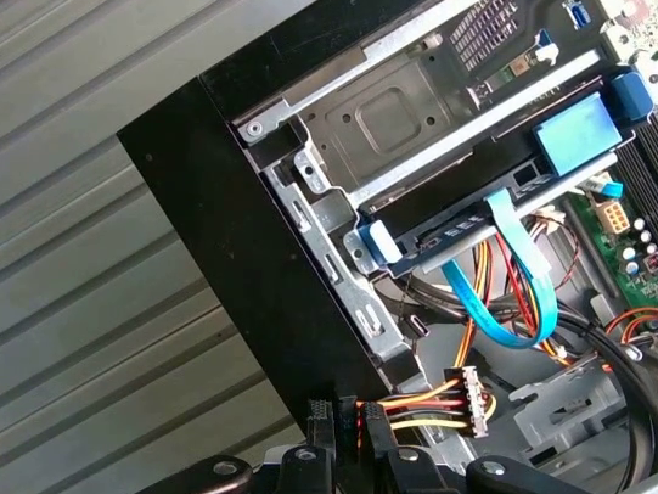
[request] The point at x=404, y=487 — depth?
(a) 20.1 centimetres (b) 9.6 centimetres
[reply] b
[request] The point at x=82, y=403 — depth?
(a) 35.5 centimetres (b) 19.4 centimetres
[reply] a
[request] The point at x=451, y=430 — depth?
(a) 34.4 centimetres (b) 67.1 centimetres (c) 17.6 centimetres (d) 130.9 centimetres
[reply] c
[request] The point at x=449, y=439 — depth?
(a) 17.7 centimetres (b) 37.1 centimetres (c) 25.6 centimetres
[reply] a
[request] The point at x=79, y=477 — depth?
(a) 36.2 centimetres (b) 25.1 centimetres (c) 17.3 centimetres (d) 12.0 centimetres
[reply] a
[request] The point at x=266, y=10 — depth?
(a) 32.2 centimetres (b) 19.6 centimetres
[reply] a
